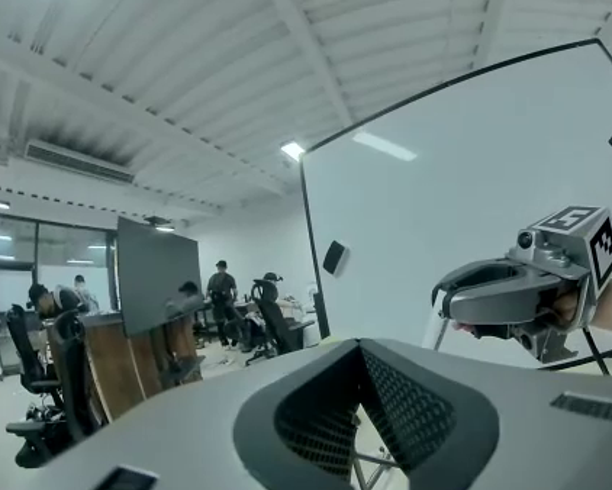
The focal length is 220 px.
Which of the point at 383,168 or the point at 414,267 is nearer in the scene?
the point at 414,267

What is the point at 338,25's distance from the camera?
120.4 cm

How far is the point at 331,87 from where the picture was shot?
5.547 feet

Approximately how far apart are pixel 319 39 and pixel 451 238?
185.8 centimetres

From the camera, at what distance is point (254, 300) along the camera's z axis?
5.299 feet

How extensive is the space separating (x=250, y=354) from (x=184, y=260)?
7.153 ft

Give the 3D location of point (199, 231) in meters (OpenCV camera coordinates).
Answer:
(-2.587, -0.302, 5.277)

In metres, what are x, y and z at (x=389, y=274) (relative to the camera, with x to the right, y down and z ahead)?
(0.255, 0.097, 0.644)

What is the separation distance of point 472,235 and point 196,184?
14.022 ft

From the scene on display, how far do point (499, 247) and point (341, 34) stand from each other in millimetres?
1917

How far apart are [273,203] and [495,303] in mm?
4518

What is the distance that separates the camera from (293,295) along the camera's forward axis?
4.102 m

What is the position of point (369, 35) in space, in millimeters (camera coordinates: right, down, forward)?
(417, -1716, 1283)

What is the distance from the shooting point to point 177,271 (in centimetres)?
193.5

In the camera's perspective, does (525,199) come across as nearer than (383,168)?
Yes

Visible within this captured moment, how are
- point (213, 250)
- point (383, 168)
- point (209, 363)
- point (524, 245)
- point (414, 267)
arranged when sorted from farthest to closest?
point (213, 250) → point (209, 363) → point (383, 168) → point (414, 267) → point (524, 245)

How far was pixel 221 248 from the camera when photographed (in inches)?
194.89

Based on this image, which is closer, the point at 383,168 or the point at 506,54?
the point at 383,168

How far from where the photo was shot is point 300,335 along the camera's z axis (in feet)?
6.469

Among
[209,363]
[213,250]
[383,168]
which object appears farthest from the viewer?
[213,250]

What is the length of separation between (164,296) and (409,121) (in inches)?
77.72

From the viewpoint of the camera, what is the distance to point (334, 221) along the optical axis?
781mm

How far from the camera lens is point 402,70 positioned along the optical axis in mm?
1642
